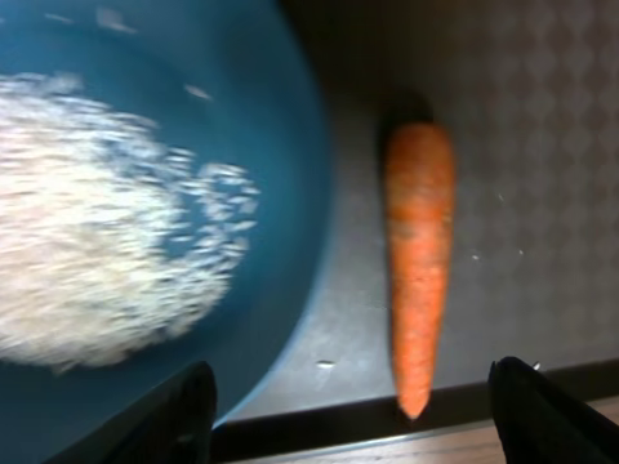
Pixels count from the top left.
Operator: Packing a shelf left to right in the order shown in the photo, does the rice @ (54, 245) go in before or after the carrot @ (418, 258)?
Robot: before
Operator: Sorting detections by x descending, would the rice @ (54, 245) come after or before an object sitting exactly at the image centre?
Robot: after
Operator: To set a cup down right next to the brown serving tray @ (583, 193), which side of the image should it go on, right or left?
Robot: right
